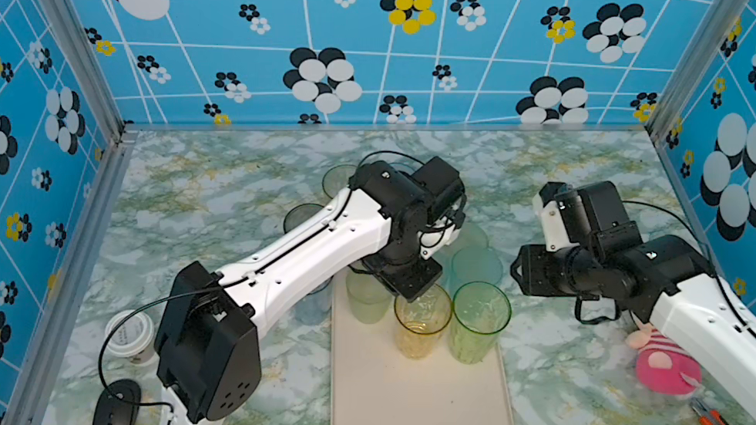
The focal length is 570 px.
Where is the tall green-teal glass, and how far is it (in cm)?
(480, 263), 88.3 cm
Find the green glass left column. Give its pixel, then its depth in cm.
(476, 305), 84.5 cm
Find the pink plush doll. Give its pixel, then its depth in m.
(663, 365), 0.830 m
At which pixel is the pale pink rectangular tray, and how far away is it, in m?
(395, 409), 0.844 m
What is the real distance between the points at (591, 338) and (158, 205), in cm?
81.4
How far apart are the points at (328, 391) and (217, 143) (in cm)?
58.7
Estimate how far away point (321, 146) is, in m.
1.203
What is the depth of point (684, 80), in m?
1.133
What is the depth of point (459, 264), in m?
0.885
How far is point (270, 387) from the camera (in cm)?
88.0
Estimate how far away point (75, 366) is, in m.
0.910
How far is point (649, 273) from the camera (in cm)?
54.1
